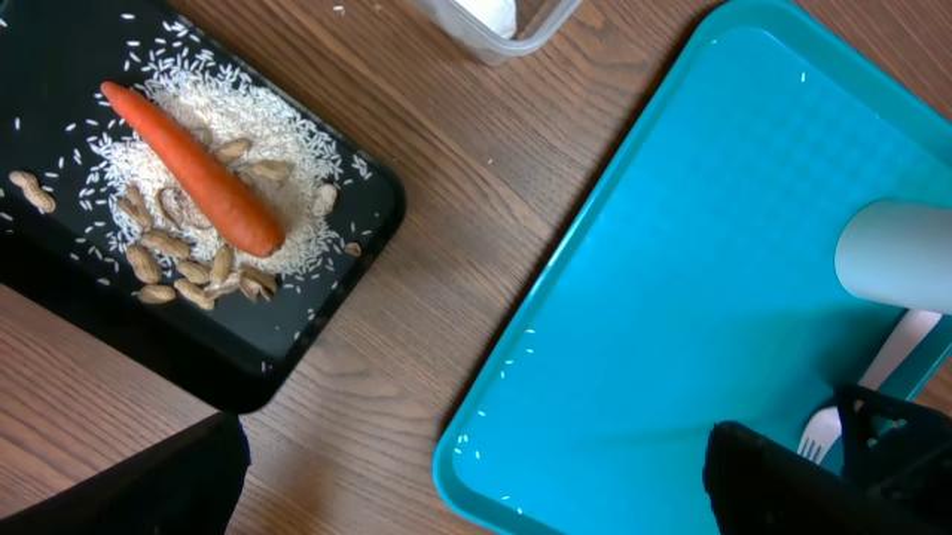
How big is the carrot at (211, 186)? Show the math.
True size ≈ 13.5 cm
Opposite edges: (114, 83), (273, 252)
Apparent size = √((273 − 114)² + (252 − 83)²) = 232 px
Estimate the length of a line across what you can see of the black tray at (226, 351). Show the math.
True size ≈ 18.9 cm
Opposite edges: (53, 311), (240, 59)
Apparent size = √((240 − 53)² + (311 − 59)²) = 314 px
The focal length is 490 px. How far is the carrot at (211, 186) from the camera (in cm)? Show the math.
Distance = focal length × true size ÷ apparent size = 490 × 13.5 ÷ 232 = 28.5 cm
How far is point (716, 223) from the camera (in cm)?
33.9
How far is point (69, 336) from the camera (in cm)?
32.1
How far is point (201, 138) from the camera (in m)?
0.291
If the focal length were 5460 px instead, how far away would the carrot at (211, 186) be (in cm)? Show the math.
Distance = focal length × true size ÷ apparent size = 5460 × 13.5 ÷ 232 = 317.7 cm
